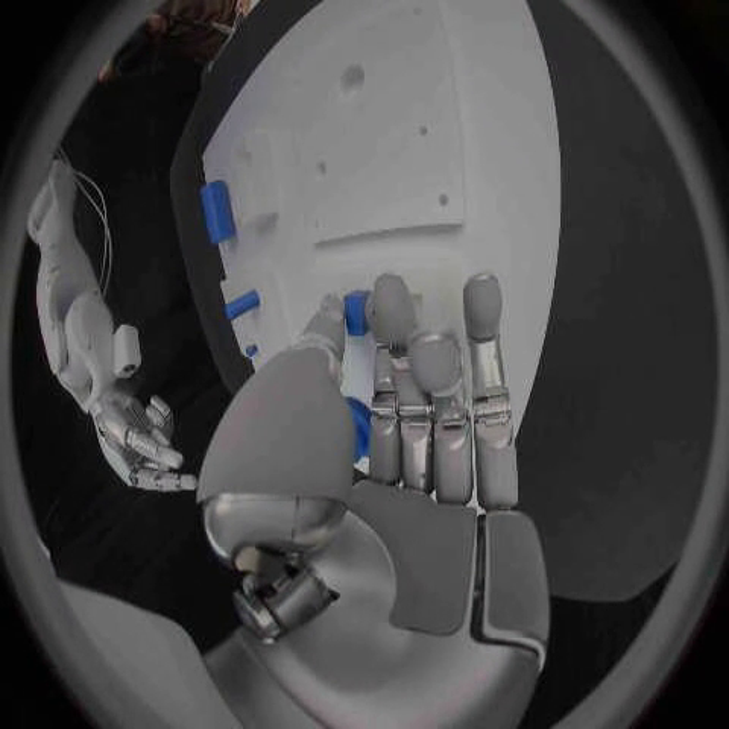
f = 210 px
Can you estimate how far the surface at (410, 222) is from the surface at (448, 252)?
approximately 1.0 inches
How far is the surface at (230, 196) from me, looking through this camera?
approximately 7.5 inches
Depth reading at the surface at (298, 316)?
approximately 8.0 inches
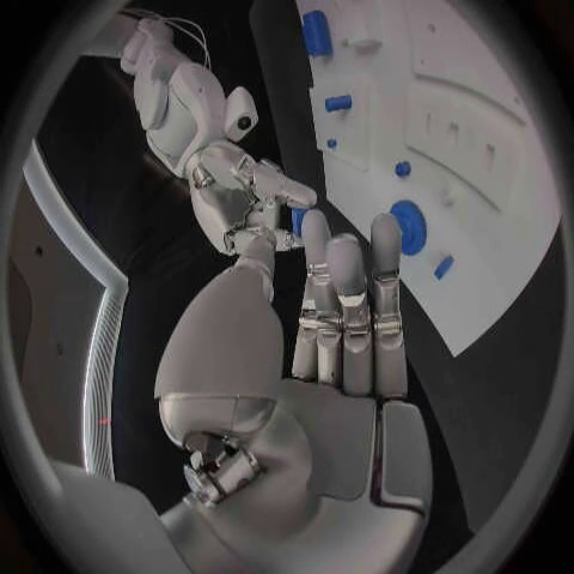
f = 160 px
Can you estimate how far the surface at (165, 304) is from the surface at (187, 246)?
approximately 15.6 inches
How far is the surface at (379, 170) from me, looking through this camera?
approximately 8.0 inches
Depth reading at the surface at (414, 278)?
approximately 8.4 inches
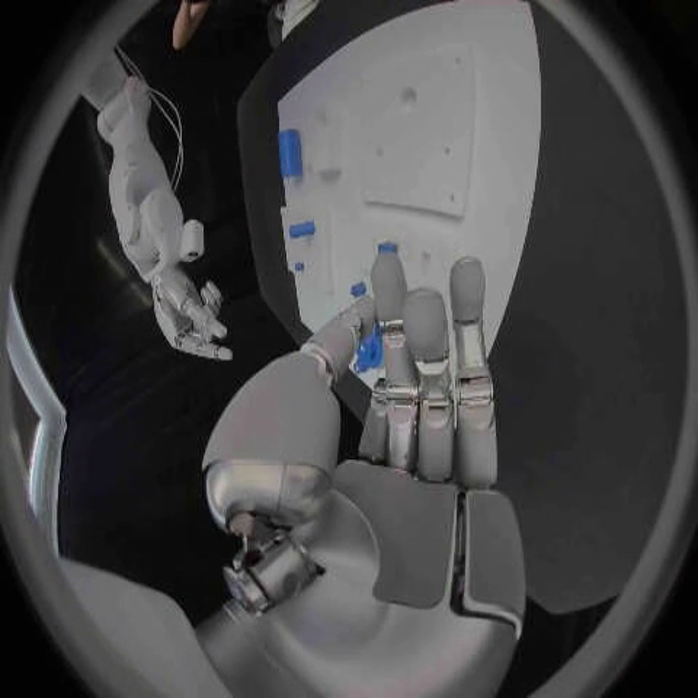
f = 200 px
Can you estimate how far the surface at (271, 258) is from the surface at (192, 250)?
approximately 10.5 inches
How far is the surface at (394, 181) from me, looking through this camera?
approximately 6.4 inches
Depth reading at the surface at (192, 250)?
approximately 10.4 inches
